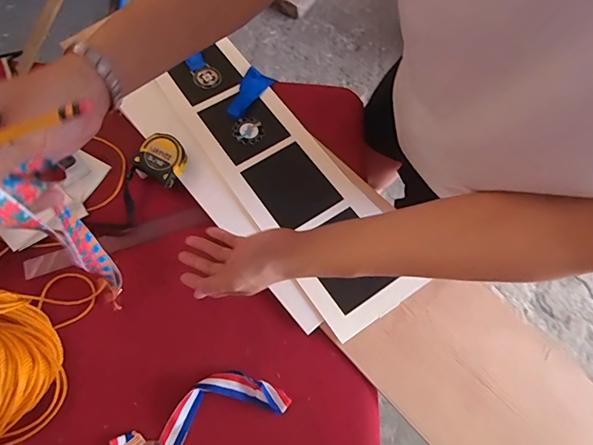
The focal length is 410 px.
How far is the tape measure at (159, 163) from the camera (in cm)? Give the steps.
Edge pixels: (140, 146), (184, 169)
Actual span ≈ 7.2 cm
Span in the image = √((184 − 140)² + (169 − 146)²) = 50 px
Depth = focal length × actual span / span in the image = 410 × 7.2 / 50 = 59.0 cm
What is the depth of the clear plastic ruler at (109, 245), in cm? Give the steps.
Edge pixels: (24, 270), (204, 213)
Actual span ≈ 26.4 cm
Span in the image = √((204 − 24)² + (270 − 213)²) = 189 px
Depth = focal length × actual span / span in the image = 410 × 26.4 / 189 = 57.3 cm
